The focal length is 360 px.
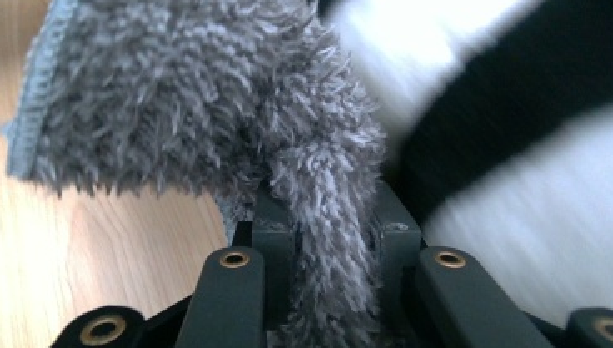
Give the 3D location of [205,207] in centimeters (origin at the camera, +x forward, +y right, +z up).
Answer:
(16.2, -4.6, -1.5)

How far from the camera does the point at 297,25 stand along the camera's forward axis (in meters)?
0.083

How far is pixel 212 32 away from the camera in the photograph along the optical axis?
79mm

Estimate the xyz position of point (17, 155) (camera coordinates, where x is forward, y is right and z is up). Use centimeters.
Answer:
(7.7, -6.4, 0.4)

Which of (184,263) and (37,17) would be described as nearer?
(184,263)

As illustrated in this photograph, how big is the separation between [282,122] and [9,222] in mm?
156

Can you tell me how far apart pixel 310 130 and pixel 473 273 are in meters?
0.045

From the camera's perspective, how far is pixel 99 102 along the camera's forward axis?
0.077 metres

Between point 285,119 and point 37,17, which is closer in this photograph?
point 285,119

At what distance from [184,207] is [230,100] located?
0.093 metres

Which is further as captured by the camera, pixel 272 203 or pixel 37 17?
pixel 37 17

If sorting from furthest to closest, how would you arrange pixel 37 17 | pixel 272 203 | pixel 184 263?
pixel 37 17 → pixel 184 263 → pixel 272 203

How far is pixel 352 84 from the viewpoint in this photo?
86 mm

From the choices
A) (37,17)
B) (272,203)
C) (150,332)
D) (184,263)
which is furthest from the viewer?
(37,17)

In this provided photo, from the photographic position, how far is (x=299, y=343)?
76 mm

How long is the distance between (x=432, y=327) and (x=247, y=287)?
1.33 inches

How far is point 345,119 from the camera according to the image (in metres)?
0.084

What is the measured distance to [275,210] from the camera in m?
0.081

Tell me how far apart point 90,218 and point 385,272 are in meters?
0.142

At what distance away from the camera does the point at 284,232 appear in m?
0.074

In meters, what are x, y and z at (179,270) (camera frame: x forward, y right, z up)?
(0.152, -0.055, -0.042)

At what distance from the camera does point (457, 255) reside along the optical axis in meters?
0.074
